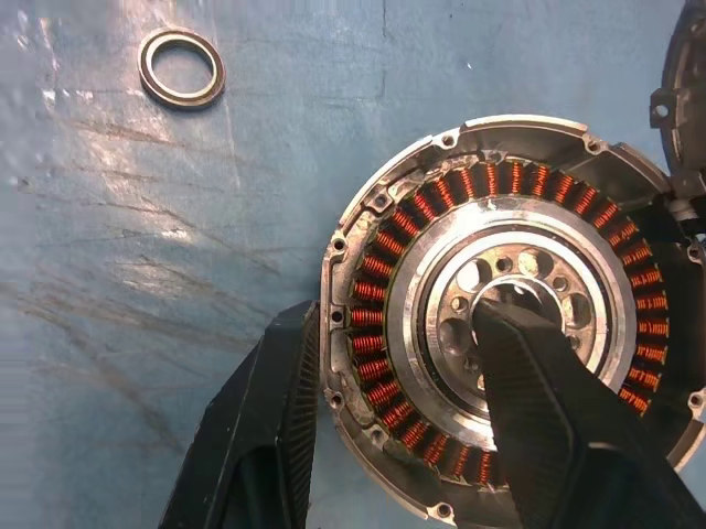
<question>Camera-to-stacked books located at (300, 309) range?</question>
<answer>No stacked books in view, so I can't say.</answer>
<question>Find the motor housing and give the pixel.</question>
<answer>(441, 220)</answer>
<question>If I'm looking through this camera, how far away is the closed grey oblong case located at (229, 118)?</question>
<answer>No closed grey oblong case in view, so I can't say.</answer>
